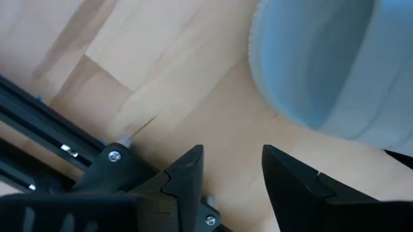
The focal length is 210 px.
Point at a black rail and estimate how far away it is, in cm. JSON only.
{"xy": [45, 138], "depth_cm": 16.4}
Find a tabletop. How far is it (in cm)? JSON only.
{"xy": [161, 77], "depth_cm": 17.4}
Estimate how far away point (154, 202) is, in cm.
5.1
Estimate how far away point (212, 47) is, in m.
0.168
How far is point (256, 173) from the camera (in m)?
0.212
